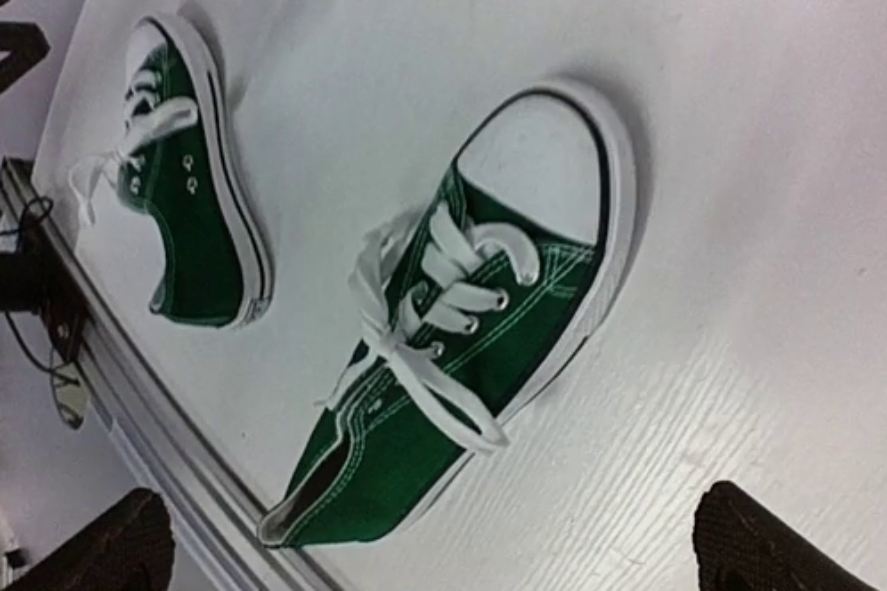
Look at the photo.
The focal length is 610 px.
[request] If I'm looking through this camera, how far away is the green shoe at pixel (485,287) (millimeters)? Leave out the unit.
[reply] 246
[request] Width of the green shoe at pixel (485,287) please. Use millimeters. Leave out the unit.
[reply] 97
